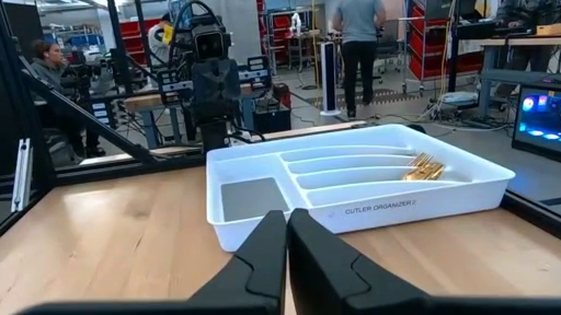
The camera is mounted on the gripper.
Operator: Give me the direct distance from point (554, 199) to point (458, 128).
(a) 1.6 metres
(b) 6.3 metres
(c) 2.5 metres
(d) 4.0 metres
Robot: a
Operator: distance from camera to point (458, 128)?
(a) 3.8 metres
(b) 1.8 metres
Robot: a
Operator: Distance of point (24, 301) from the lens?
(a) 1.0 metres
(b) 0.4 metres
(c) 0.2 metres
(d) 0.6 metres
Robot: b
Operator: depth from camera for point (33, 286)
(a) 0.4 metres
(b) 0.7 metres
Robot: a
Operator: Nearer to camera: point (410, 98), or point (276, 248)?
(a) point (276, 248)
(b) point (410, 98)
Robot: a
